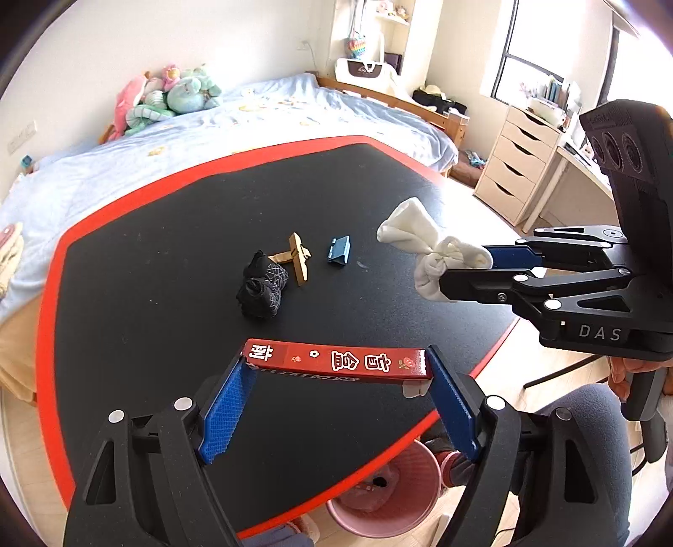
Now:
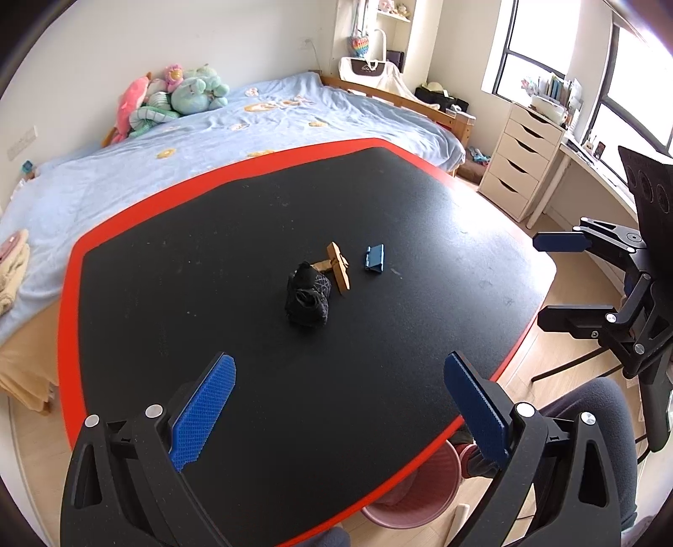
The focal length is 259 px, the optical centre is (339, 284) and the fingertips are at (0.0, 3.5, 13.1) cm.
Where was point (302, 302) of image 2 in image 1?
[250, 290]
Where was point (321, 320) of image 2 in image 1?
[270, 310]
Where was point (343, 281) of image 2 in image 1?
[301, 272]
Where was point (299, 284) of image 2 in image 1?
[253, 273]
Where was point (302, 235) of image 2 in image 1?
[269, 228]
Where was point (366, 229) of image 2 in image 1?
[338, 224]
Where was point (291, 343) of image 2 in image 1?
[242, 334]
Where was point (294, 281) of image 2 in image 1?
[248, 270]
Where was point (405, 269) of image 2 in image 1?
[372, 262]
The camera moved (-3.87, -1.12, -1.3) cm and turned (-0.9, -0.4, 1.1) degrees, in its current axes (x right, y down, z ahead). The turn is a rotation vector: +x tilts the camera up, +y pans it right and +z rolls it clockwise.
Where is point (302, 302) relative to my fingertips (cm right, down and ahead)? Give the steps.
Match in image 1: (250, 290)
Lens distortion: small
Corrected for the turn = (250, 290) rotated by (0.9, 0.4, -1.1) degrees = (252, 288)
Parallax in x = 252 - 302 = -50 px
Pixels from centre = 252 - 339 = -87 px
Depth = (focal length * move right - pixels from centre * move ahead) / parallax = (259 * (-3.87) - (-87) * (-1.3)) / (-50) = (-1002.33 - 113.1) / (-50) = -1115.43 / (-50) = 22.3 cm
Right of the camera = (x - centre x) * depth / focal length = (302 - 339) * 22.3 / 259 = -3.2 cm
Down from the camera = (y - centre y) * depth / focal length = (302 - 284) * 22.3 / 259 = 1.5 cm
From the fingertips = (right, down, depth) - fingertips = (-3.2, 1.5, 22.3) - (0.0, 3.5, 13.1) = (-3.2, -2.0, 9.2) cm
Between the fingers? no
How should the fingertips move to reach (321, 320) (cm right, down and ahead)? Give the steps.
Match in image 1: (270, 310)
Lens distortion: small
Corrected for the turn = (270, 310) rotated by (0.9, 0.4, -1.1) degrees = (273, 307)
Parallax in x = 273 - 321 = -48 px
Pixels from centre = 273 - 339 = -66 px
Depth = (focal length * move right - pixels from centre * move ahead) / parallax = (259 * (-3.87) - (-66) * (-1.3)) / (-48) = (-1002.33 - 85.8) / (-48) = -1088.13 / (-48) = 22.7 cm
Right of the camera = (x - centre x) * depth / focal length = (321 - 339) * 22.7 / 259 = -1.6 cm
Down from the camera = (y - centre y) * depth / focal length = (320 - 284) * 22.7 / 259 = 3.2 cm
From the fingertips = (right, down, depth) - fingertips = (-1.6, 3.2, 22.7) - (0.0, 3.5, 13.1) = (-1.6, -0.3, 9.6) cm
Between the fingers? no
